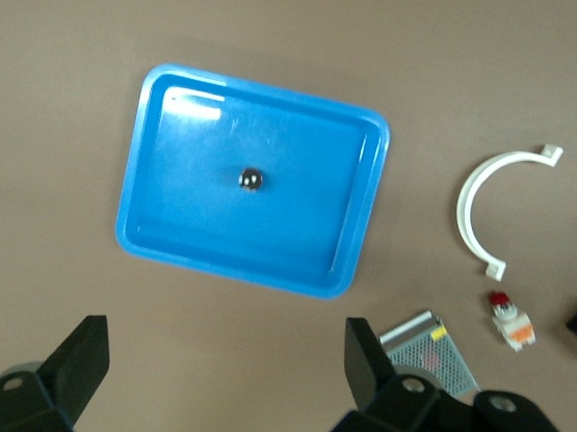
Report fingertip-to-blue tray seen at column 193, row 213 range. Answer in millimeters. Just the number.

417

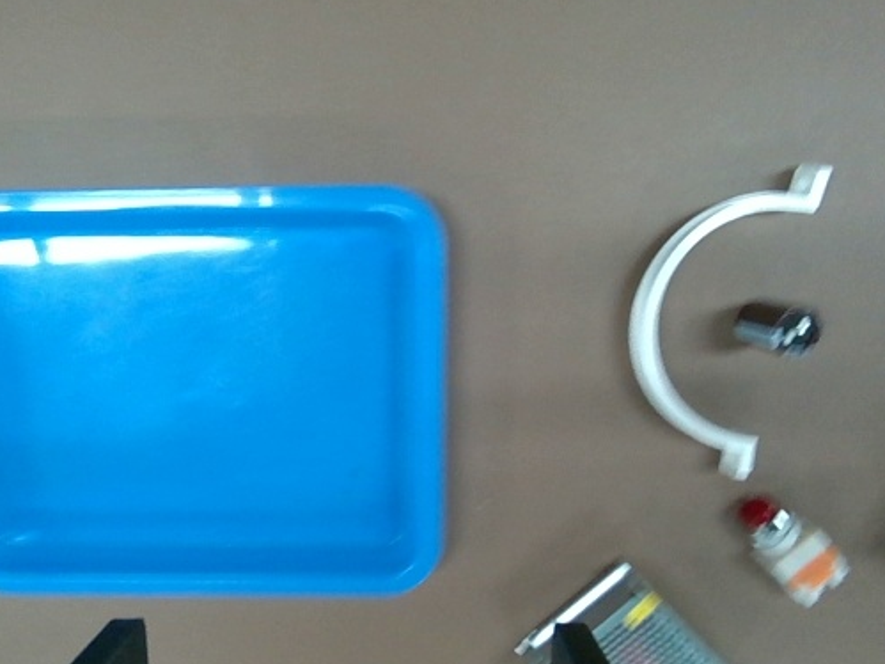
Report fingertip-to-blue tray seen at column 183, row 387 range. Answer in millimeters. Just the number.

332

